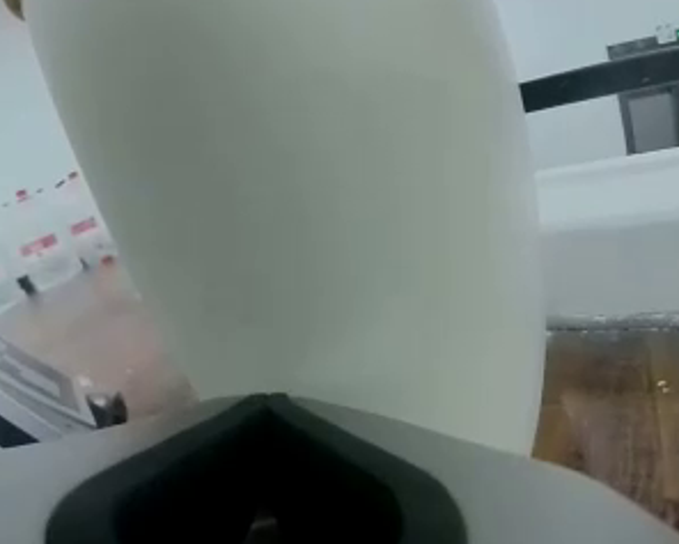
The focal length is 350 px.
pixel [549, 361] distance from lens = 0.32 m.
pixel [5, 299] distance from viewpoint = 1.37 m.
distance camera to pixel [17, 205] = 1.43 m.
